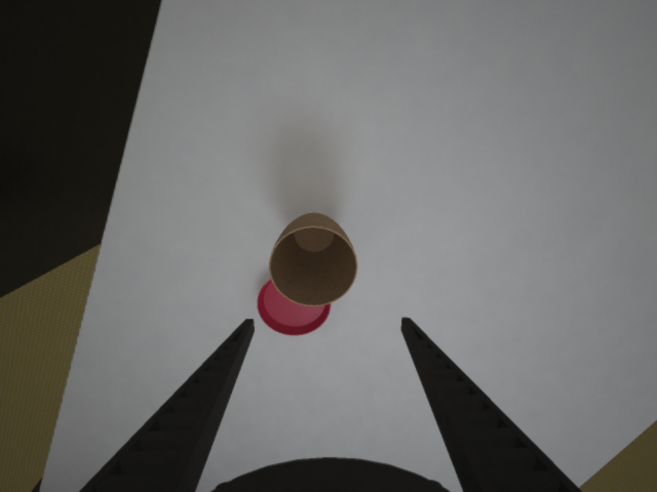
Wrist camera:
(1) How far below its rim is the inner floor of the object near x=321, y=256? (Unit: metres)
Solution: Approx. 0.079 meters.
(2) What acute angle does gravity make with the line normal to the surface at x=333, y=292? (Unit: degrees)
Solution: Approx. 88 deg.
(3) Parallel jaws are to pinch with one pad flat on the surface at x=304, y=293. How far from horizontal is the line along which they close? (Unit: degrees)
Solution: Approx. 3 deg.
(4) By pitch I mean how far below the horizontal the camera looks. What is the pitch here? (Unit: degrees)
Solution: Approx. 69 deg.
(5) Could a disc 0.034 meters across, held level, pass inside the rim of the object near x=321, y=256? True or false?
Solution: True.
